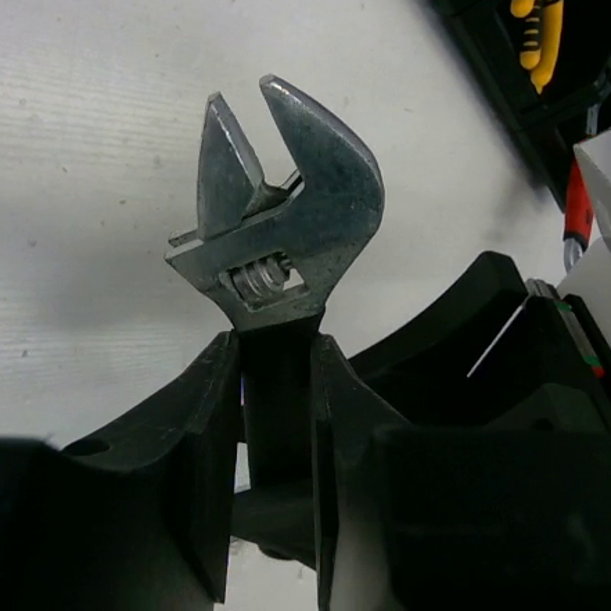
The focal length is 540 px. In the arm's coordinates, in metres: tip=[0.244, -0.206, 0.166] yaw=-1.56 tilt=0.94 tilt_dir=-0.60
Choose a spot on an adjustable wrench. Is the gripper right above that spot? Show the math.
Adjustable wrench: at (284, 222)
Going straight down, the gripper lands at: (274, 345)
Gap right in the picture ≈ -0.013 m
Gap up in the picture ≈ 0.035 m
Picture right, in the arm's axes = (cos(yaw), sin(yaw)) = (cos(-1.56), sin(-1.56)) = (0.011, -1.000)
Picture up, in the arm's axes = (-sin(yaw), cos(yaw)) = (1.000, 0.011)
Move = gap right × picture right + gap up × picture up = -0.013 × (0.011, -1.000) + 0.035 × (1.000, 0.011) = (0.035, 0.013) m
New position = tip + move = (0.244, -0.206) + (0.035, 0.013) = (0.279, -0.193) m
Distance to move = √(0.035² + 0.013²) = 0.037 m
Lined up (within 0.02 m)? 0.037 ≥ 0.02, so no
